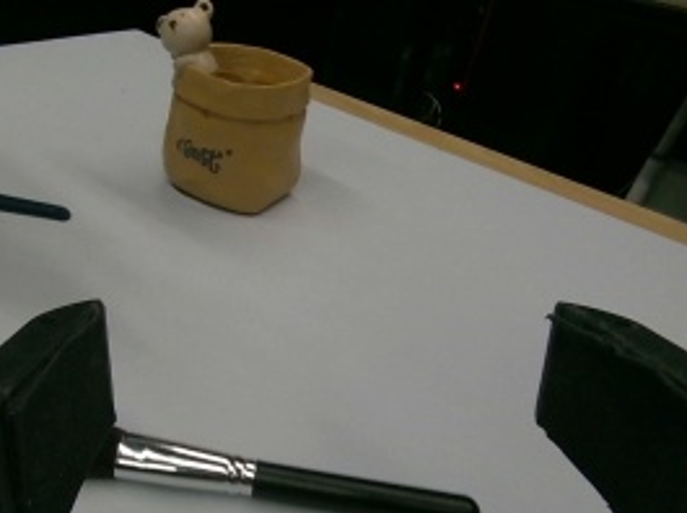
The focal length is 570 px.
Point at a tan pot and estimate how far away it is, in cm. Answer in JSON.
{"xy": [237, 123], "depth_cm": 30.0}
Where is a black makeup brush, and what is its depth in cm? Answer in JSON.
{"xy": [299, 483], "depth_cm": 18.1}
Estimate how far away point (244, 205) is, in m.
0.330
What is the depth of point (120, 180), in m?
0.356
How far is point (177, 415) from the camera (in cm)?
21.2
